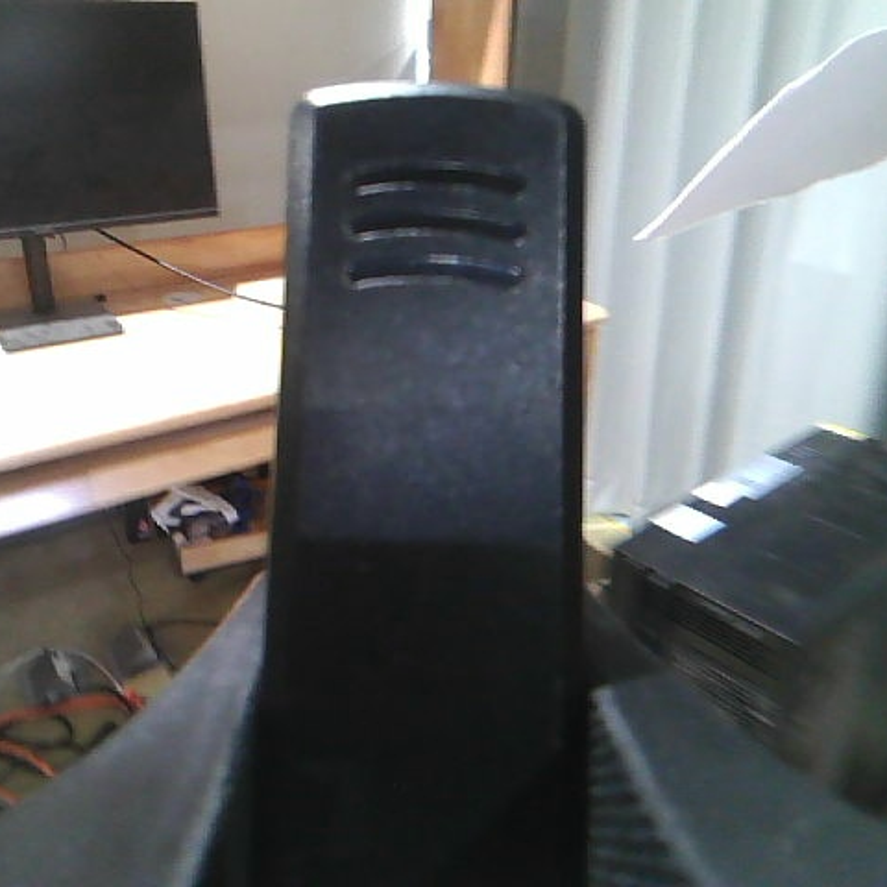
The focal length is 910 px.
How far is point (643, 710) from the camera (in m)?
0.09
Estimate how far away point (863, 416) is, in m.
1.59
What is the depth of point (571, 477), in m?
0.10
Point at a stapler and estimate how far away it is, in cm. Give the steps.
Location: (429, 461)
Edges: (276, 484), (581, 488)
Size in the image = sqrt((581 - 276)^2 + (488 - 484)^2) = 305 px
Actual size: about 3.3 cm
Depth = focal length * actual size / size in the image = 910 * 3.3 / 305 = 9.8 cm
